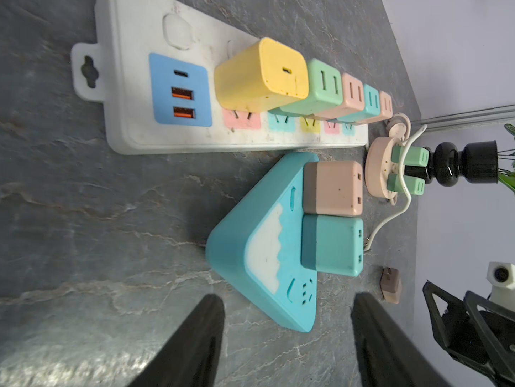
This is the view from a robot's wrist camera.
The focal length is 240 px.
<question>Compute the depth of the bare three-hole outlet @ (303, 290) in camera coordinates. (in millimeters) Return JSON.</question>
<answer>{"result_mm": 196}</answer>
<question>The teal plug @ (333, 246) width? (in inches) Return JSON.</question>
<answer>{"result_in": 1.8}</answer>
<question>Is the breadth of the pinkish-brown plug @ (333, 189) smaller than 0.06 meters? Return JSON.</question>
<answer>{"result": true}</answer>
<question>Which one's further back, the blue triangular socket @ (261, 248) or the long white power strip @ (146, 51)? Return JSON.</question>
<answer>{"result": "blue triangular socket"}</answer>
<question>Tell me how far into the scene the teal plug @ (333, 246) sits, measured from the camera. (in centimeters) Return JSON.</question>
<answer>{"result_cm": 18.3}</answer>
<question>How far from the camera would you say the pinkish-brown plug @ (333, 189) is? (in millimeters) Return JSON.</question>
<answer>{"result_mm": 187}</answer>
